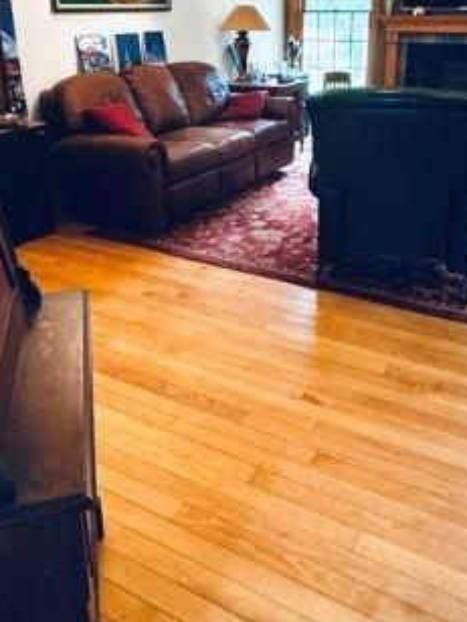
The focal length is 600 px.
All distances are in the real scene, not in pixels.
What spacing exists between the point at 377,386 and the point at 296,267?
1077mm

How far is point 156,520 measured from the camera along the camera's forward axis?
1.89 meters

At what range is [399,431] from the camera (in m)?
2.16

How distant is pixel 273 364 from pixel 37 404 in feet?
4.83

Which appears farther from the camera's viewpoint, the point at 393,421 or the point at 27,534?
the point at 393,421

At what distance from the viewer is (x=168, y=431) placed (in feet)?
7.26

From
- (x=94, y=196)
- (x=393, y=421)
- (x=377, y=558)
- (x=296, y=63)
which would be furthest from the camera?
(x=296, y=63)

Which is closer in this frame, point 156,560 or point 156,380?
point 156,560

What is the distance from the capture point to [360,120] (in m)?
2.63

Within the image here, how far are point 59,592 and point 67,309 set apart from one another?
0.64 metres

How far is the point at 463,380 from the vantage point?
7.84 feet

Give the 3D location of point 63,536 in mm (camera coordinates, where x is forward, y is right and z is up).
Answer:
(981, -244, -305)

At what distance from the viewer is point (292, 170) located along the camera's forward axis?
509cm

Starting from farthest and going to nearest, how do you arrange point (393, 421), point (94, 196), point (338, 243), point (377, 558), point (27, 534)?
point (94, 196) → point (338, 243) → point (393, 421) → point (377, 558) → point (27, 534)

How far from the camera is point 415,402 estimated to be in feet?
7.51

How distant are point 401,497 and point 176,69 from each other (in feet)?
12.7

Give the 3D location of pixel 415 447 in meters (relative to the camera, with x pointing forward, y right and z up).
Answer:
(2.09, 0.60, -0.41)

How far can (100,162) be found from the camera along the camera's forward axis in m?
3.65

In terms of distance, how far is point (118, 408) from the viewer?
7.63ft

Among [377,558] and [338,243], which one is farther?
[338,243]

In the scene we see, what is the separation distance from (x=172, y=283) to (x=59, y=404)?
6.78 feet

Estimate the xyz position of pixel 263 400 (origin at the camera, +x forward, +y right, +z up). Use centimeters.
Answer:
(233, 12, -29)

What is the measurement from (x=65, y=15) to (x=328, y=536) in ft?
12.1
